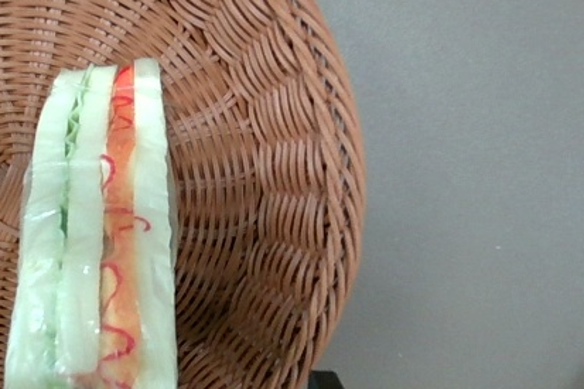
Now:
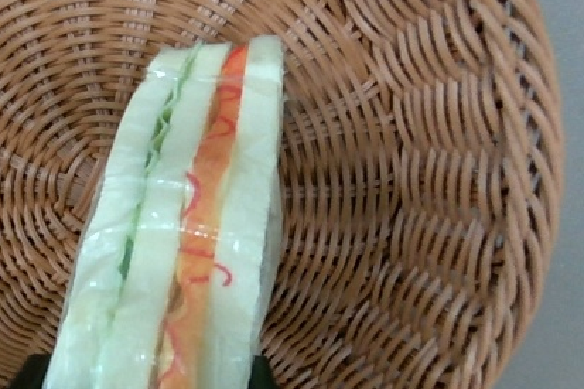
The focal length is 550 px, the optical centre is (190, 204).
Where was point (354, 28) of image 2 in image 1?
[213, 53]
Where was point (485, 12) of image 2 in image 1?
[290, 31]
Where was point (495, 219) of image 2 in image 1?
[322, 189]
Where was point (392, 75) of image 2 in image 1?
[244, 88]
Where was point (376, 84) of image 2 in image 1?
[234, 95]
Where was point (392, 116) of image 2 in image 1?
[248, 121]
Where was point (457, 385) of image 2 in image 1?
[306, 327]
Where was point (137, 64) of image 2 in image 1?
[42, 84]
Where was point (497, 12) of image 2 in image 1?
[299, 31]
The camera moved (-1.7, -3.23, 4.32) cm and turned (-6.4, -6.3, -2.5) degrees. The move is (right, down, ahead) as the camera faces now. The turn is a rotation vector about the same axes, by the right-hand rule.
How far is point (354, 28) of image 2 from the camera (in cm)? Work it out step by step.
Same point in image 1: (213, 53)
Lens distortion: small
With the camera's turn undone = (213, 53) rotated by (6.4, 6.3, 2.5) degrees = (285, -15)
Parallax in x = 285 − 354 = -69 px
Pixels from centre = 285 − 190 = 95 px
Depth = (focal length × move right − pixels from centre × move ahead) / parallax = (550 × (-1.7) − 95 × 4.32) / (-69) = (-935 − 410.4) / (-69) = -1345.4 / (-69) = 19.5 cm
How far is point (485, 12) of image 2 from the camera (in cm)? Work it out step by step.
Same point in image 1: (290, 31)
Lens distortion: small
With the camera's turn undone = (290, 31) rotated by (6.4, 6.3, 2.5) degrees = (369, -39)
Parallax in x = 369 − 485 = -116 px
Pixels from centre = 369 − 190 = 179 px
Depth = (focal length × move right − pixels from centre × move ahead) / parallax = (550 × (-1.7) − 179 × 4.32) / (-116) = (-935 − 773.28) / (-116) = -1708.28 / (-116) = 14.7 cm
